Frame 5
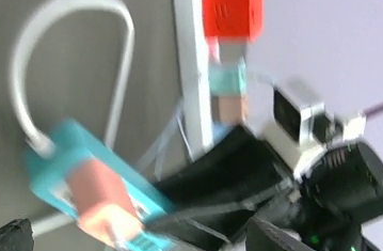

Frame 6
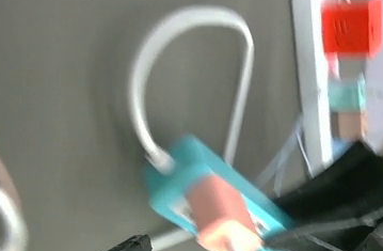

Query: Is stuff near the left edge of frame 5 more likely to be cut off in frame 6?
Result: No.
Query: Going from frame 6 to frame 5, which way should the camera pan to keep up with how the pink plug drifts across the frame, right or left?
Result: Left.
